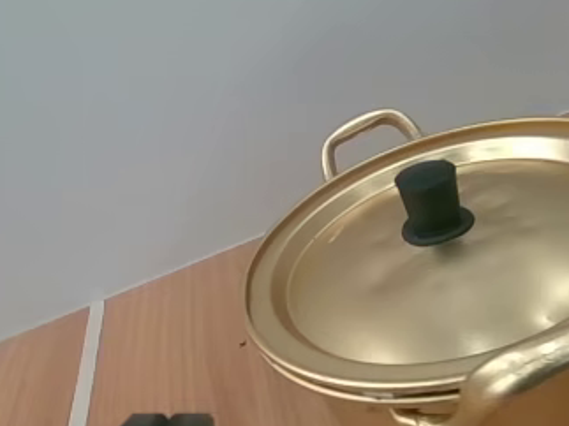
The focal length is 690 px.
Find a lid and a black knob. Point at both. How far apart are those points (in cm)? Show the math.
Lid: at (480, 236), depth ≈ 24.6 cm
Black knob: at (428, 183), depth ≈ 24.6 cm
Gap across the image ≈ 2.6 cm
Depth gap = 24.6 − 24.6 = 0.0 cm
Distance = √(gap across the image² + depth gap²) = √(2.6² + 0.0²) = 2.6 cm
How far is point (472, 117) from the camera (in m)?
0.455
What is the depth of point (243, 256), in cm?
47.1
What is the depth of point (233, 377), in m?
0.364
